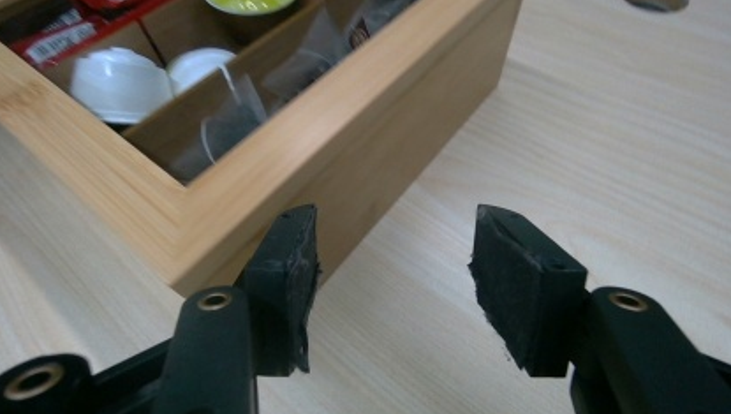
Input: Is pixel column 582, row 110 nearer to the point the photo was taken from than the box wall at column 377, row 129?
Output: No
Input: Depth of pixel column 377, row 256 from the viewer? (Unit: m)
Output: The camera is 0.199m from pixel column 377, row 256.
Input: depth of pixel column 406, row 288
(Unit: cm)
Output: About 18.9cm from the camera.
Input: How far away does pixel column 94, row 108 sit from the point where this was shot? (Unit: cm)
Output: It's 17.0cm away.
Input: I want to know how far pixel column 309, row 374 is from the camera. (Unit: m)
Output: The camera is 0.169m from pixel column 309, row 374.
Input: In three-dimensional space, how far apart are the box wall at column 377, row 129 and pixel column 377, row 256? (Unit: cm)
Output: Roughly 7.3cm in a straight line.
